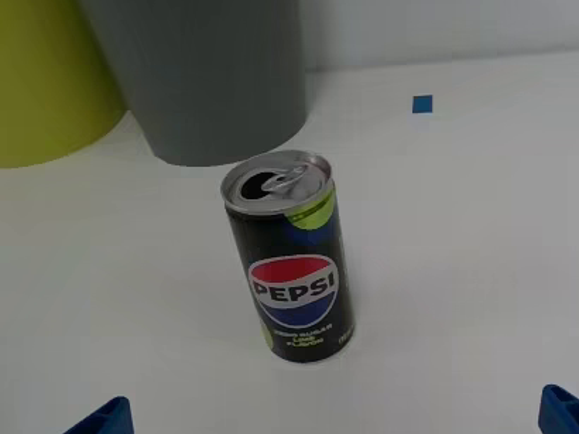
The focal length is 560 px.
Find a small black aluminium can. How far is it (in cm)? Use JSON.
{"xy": [285, 222], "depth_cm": 23.9}
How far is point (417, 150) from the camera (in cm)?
46.2
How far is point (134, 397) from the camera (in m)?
0.294
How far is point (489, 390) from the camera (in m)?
0.271
